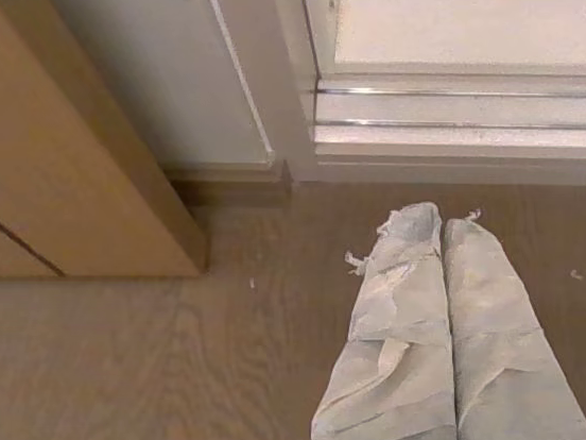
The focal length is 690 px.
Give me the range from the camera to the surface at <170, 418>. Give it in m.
0.739 meters
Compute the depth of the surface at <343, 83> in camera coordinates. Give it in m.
0.804 meters
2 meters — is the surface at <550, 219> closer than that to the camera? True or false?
True
